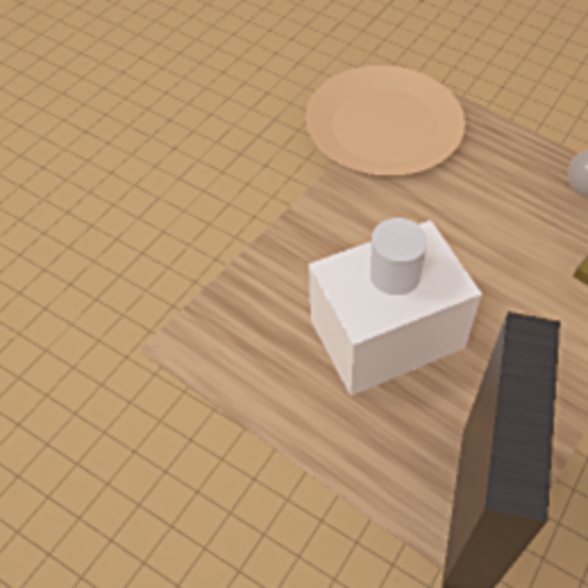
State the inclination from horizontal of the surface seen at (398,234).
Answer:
~0°
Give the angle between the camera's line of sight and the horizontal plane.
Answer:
~55°
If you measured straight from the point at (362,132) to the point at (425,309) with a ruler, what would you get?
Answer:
~239 mm
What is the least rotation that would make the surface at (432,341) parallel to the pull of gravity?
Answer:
~0°
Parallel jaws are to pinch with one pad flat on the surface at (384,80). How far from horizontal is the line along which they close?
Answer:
~73°
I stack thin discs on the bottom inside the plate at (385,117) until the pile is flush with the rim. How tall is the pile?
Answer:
~8 mm
